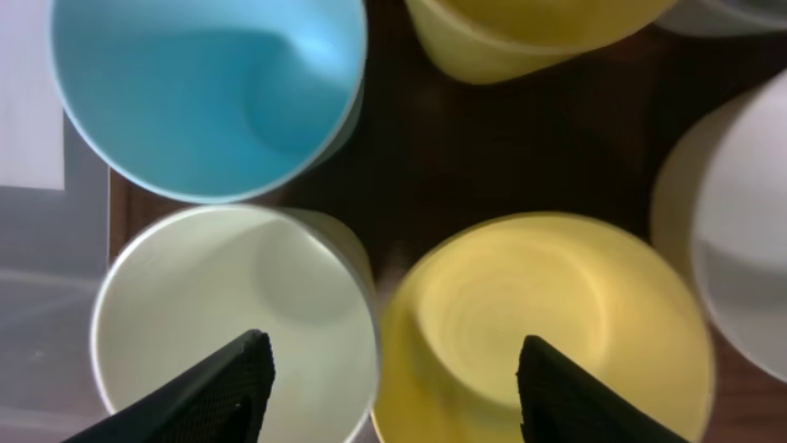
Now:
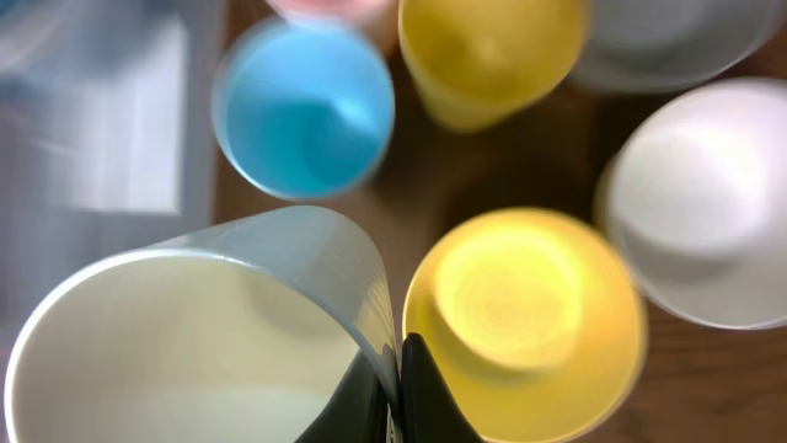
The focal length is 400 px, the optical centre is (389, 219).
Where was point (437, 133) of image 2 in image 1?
[435, 83]
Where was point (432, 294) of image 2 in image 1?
[413, 310]
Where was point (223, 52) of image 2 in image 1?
out of view
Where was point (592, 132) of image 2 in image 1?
[656, 97]
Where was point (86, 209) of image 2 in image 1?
out of view
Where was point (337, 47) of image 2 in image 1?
out of view
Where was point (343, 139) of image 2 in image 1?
[298, 83]
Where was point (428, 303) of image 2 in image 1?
[407, 320]
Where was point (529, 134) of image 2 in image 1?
[567, 94]
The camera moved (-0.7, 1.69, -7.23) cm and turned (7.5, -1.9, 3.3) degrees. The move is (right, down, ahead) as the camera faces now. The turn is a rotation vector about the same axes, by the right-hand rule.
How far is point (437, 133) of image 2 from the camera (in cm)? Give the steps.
Match in image 1: (435, 83)
Lens distortion: small
Without the rotation = (435, 83) rotated by (-7.5, 1.9, -3.3) degrees = (440, 136)
Disparity in x = 440 - 437 = 3 px, too small to triangulate
Depth ≈ 24.9 cm
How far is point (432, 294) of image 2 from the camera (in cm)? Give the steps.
Match in image 1: (413, 310)
Lens distortion: small
Without the rotation = (413, 310) rotated by (-7.5, 1.9, -3.3) degrees = (435, 365)
Disparity in y = 365 - 294 = 71 px
Pixels from centre = 365 - 219 = 146 px
Depth = (focal length * move down - pixels from centre * move ahead) / disparity = (400 * 1.69 - 146 * (-7.23)) / 71 = (676 - (-1055.58)) / 71 = 1731.58 / 71 = 24.4 cm
